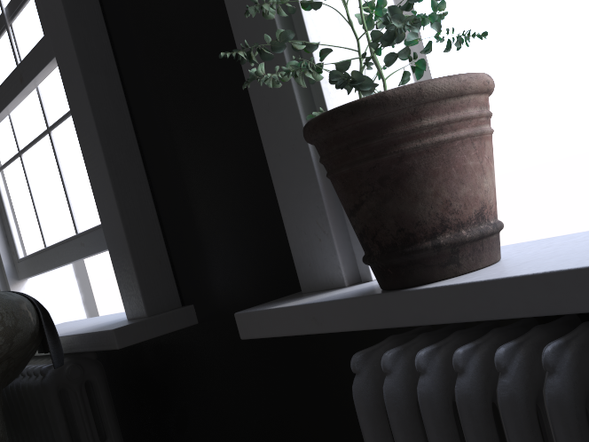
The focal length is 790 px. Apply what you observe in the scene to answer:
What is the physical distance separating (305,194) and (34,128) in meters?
2.04

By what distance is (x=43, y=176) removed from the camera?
3532mm

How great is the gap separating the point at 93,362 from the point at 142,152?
0.88m

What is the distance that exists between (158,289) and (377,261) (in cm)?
145

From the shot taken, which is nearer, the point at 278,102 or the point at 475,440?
the point at 475,440

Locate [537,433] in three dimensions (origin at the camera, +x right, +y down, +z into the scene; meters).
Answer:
(0.36, 0.31, 1.14)

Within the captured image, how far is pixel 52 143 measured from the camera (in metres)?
3.33

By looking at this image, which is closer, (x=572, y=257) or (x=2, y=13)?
(x=572, y=257)

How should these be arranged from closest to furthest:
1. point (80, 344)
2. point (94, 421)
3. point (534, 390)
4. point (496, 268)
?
point (534, 390), point (496, 268), point (80, 344), point (94, 421)

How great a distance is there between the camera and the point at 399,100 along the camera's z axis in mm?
1320

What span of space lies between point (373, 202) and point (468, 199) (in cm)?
17

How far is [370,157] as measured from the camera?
1367 mm

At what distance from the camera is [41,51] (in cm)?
302

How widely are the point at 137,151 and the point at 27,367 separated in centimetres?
107

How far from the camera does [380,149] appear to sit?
1357 millimetres

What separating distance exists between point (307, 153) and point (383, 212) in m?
0.45

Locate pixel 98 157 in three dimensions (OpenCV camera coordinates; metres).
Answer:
(-0.66, -0.22, 2.73)

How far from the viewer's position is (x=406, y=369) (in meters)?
1.36

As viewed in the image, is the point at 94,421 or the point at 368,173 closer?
the point at 368,173

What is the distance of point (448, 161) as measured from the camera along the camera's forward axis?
4.44ft

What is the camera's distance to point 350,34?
1.95 m

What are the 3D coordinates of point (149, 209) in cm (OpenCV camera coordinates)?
(-50, -4, 276)

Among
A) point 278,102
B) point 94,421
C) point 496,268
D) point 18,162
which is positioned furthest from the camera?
point 18,162
